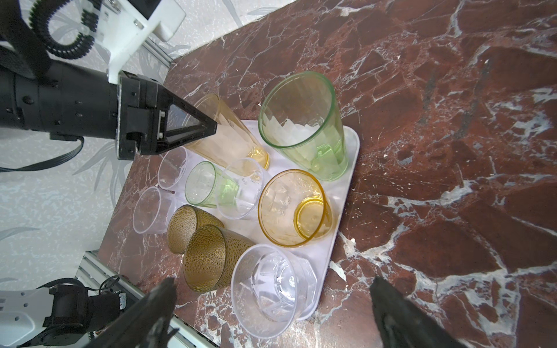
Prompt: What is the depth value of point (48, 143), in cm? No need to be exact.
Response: The estimated depth of point (48, 143) from the camera is 57 cm.

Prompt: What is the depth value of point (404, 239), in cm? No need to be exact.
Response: The estimated depth of point (404, 239) from the camera is 24 cm.

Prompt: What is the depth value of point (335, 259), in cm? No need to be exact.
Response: The estimated depth of point (335, 259) from the camera is 27 cm.

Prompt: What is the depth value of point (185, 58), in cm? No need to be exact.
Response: The estimated depth of point (185, 58) from the camera is 72 cm.

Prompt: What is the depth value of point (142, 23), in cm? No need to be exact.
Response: The estimated depth of point (142, 23) from the camera is 16 cm.

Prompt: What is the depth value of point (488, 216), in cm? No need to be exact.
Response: The estimated depth of point (488, 216) from the camera is 21 cm.

